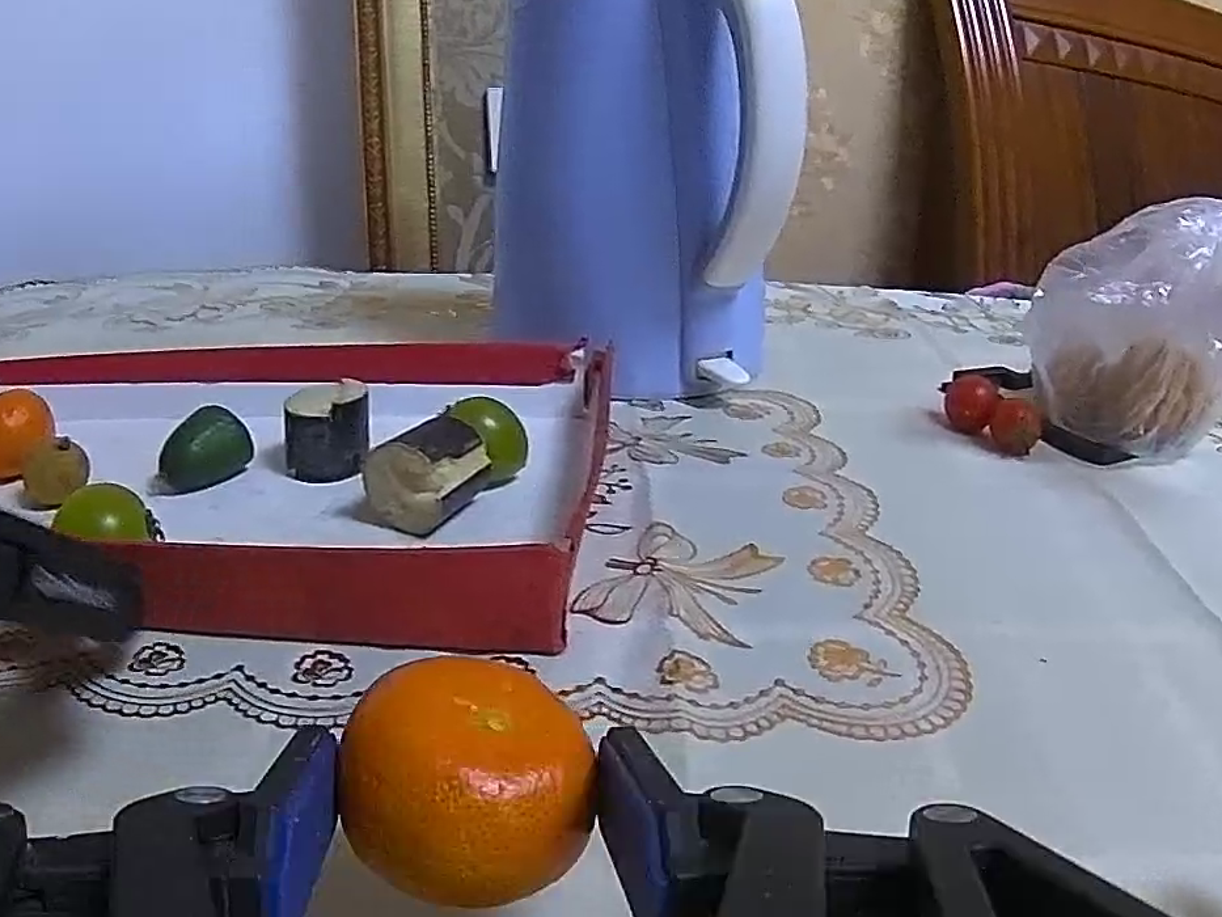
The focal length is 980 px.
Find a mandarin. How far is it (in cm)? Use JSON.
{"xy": [465, 782], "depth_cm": 12.5}
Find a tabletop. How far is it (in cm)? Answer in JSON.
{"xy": [937, 691], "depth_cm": 25.3}
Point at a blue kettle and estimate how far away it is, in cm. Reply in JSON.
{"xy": [635, 167], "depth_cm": 43.4}
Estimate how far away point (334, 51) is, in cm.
99.6
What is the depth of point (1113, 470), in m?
0.381
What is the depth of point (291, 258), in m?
1.089
